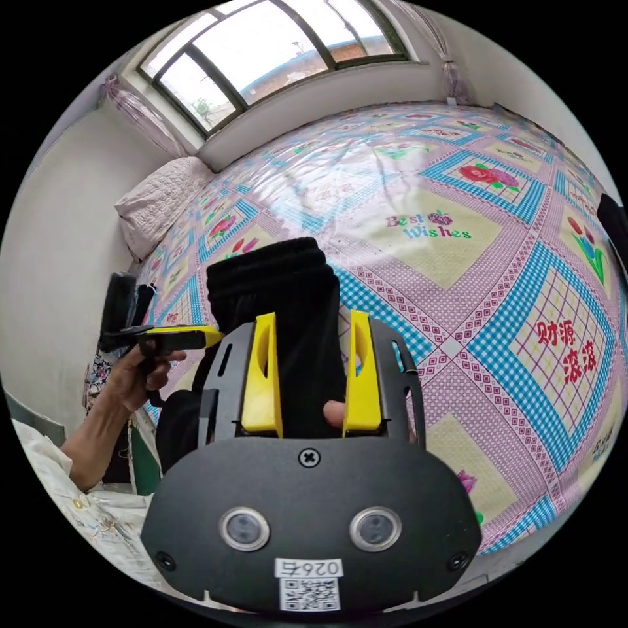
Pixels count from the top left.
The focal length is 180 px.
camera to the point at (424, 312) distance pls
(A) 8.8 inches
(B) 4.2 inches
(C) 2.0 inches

(A)

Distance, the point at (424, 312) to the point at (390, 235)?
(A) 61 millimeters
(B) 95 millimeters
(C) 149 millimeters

(C)

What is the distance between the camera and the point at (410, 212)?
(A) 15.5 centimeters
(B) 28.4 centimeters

(B)

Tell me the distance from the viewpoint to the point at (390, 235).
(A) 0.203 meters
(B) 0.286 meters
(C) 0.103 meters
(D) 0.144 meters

(B)

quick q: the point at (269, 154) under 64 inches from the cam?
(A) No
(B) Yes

(B)

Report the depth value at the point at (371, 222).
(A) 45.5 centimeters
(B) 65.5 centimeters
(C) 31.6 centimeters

(C)

